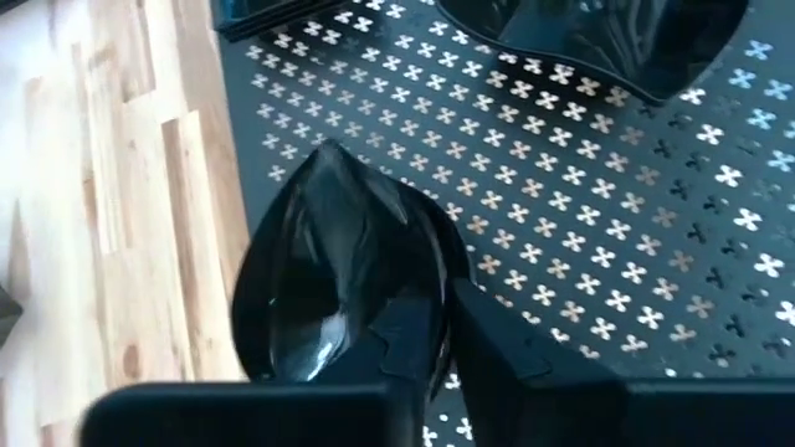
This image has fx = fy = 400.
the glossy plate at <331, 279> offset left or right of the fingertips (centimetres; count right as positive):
-3.4
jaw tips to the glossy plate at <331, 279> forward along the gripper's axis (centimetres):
1.7
